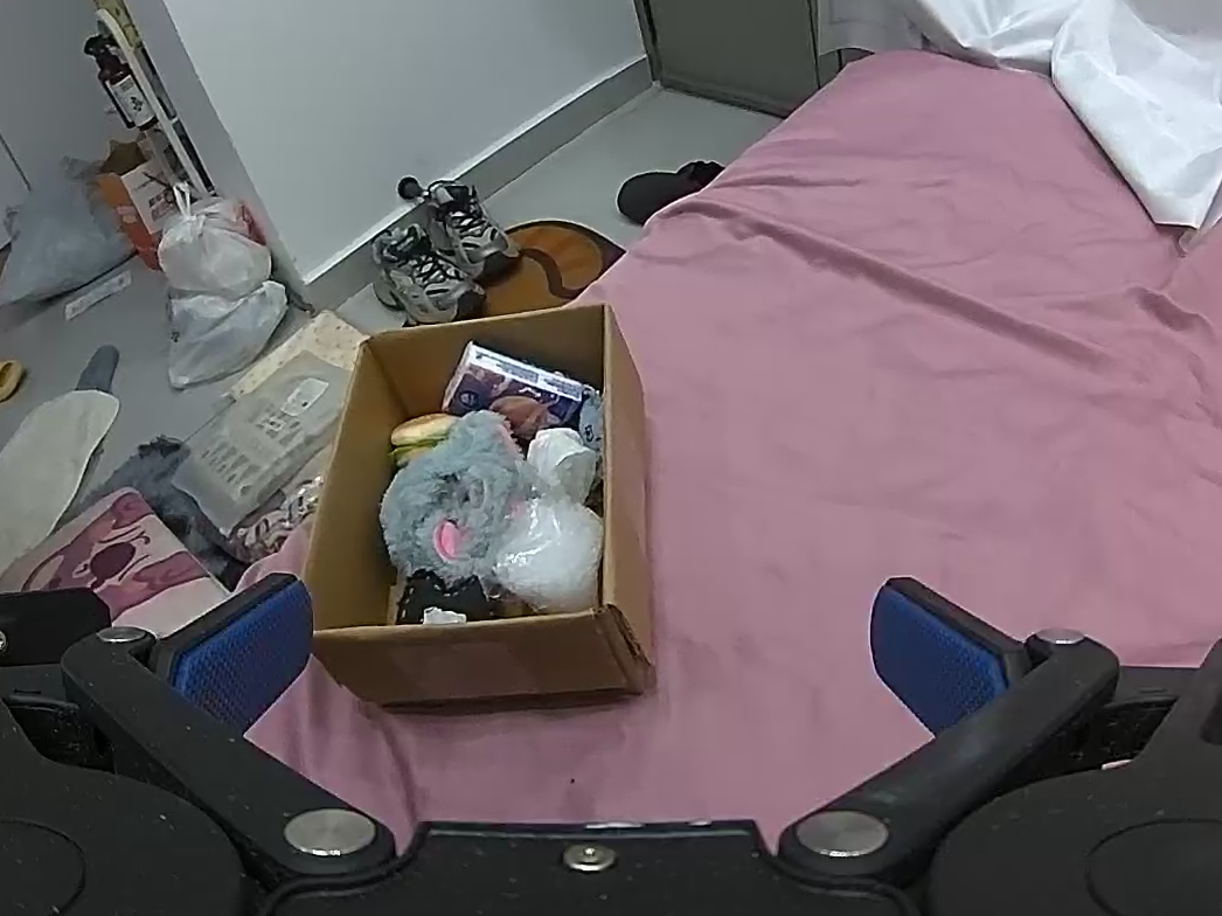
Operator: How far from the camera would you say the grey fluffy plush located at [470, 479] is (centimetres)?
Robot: about 45.5 cm
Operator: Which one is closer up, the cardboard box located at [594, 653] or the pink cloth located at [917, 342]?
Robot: the cardboard box
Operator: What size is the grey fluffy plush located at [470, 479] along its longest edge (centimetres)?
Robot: about 9.3 cm
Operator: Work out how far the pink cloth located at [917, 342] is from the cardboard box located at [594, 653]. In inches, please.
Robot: about 11.5 in
